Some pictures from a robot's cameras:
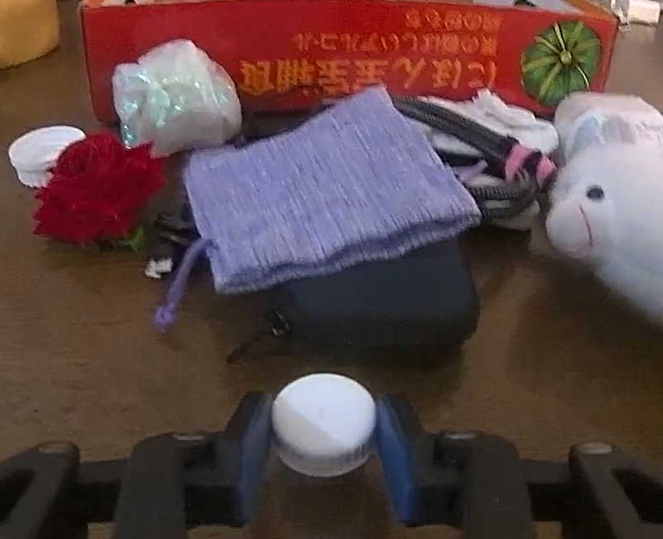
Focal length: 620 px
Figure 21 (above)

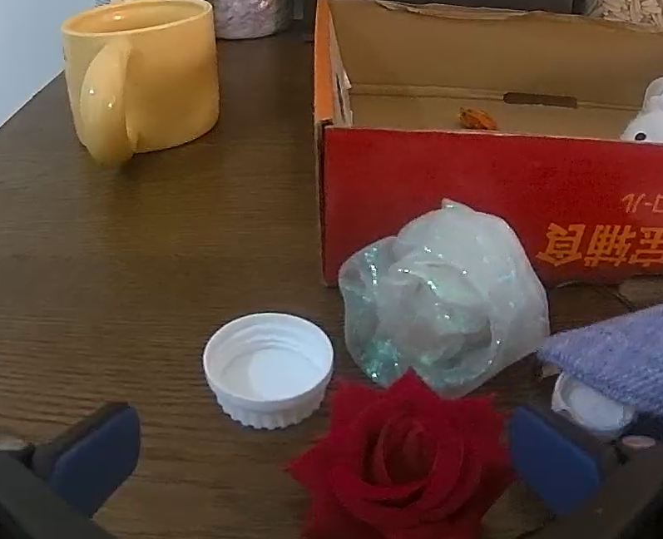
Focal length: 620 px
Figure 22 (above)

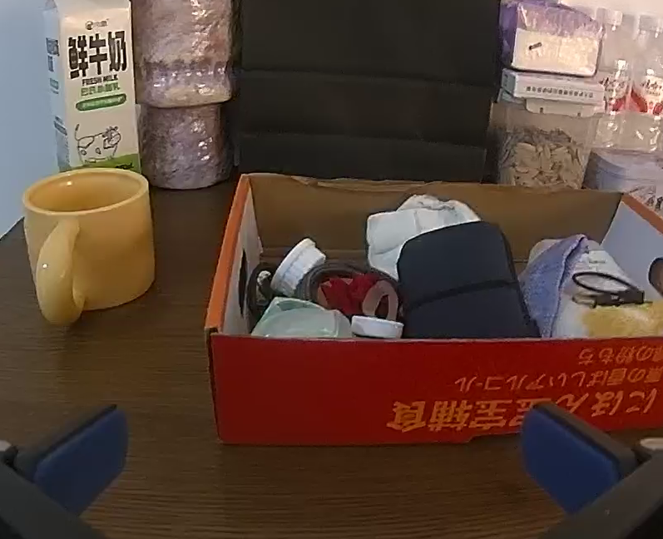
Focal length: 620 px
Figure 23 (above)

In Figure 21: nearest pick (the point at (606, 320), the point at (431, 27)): The point at (606, 320).
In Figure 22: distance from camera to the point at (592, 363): 0.15 m.
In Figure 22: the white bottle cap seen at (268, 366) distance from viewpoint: 0.20 m.
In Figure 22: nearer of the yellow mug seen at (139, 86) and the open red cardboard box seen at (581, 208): The open red cardboard box.
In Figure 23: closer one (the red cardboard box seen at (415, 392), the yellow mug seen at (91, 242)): The red cardboard box.
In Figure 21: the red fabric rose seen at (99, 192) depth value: 0.24 m.
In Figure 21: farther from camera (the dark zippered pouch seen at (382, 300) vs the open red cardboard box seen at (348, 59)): The open red cardboard box.
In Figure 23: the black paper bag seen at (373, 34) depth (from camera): 0.58 m.
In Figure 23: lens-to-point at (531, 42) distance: 0.56 m.
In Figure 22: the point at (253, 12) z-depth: 0.55 m.
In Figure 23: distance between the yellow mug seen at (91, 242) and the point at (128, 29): 0.26 m.
